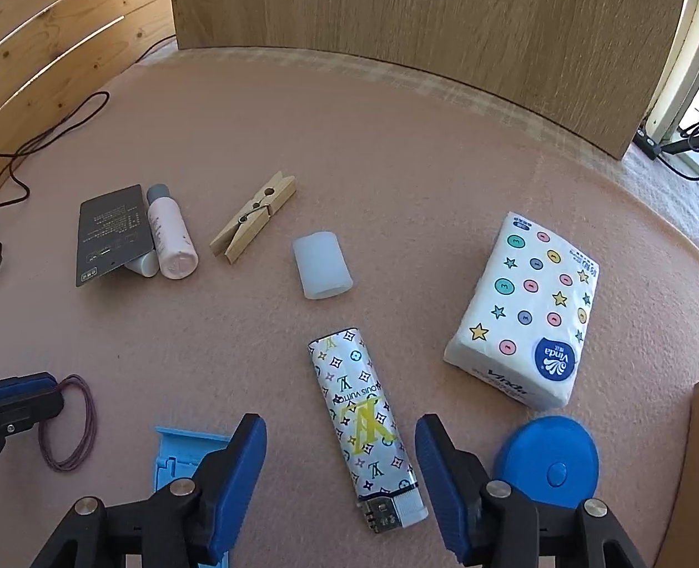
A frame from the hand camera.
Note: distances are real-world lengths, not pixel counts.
Measured point to point, point (389, 162) and point (410, 279) are 8.4 cm apart.
In camera coordinates, point (267, 343) has a depth of 14.7 cm.
Between point (389, 162) and point (410, 279), the object deeper in the scene is point (389, 162).
Point (407, 279) is at a depth of 16.1 cm.
Relative to the camera, point (357, 443) sits at a depth of 11.6 cm.
